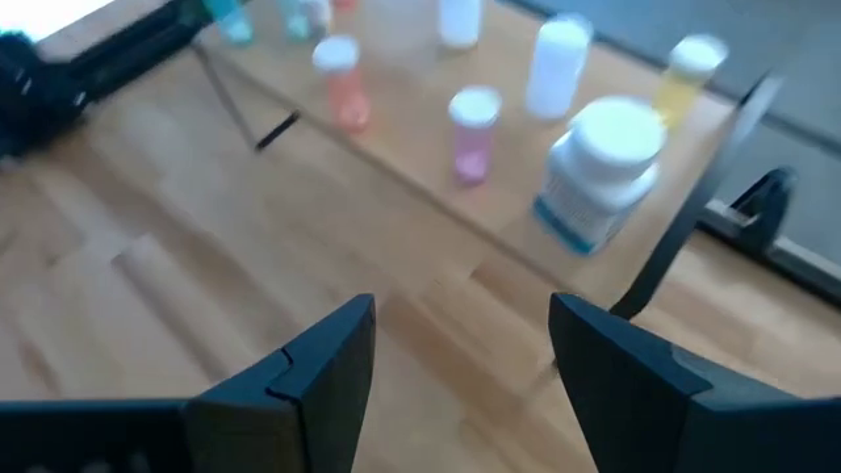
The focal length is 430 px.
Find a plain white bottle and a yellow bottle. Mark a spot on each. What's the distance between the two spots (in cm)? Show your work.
Plain white bottle: pixel (565, 34), depth ≈ 25.7 cm
Yellow bottle: pixel (699, 53), depth ≈ 24.4 cm
Offset in the image plane ≈ 7.5 cm
Depth offset = 25.7 − 24.4 = 1.3 cm
Straight-line distance = √(offset in the image plane² + depth offset²) = √(7.5² + 1.3²) = 7.6 cm
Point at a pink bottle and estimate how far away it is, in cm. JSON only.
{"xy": [477, 103], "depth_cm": 23.3}
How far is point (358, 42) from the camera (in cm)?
35.4
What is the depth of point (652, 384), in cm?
6.6
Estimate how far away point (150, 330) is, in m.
0.39
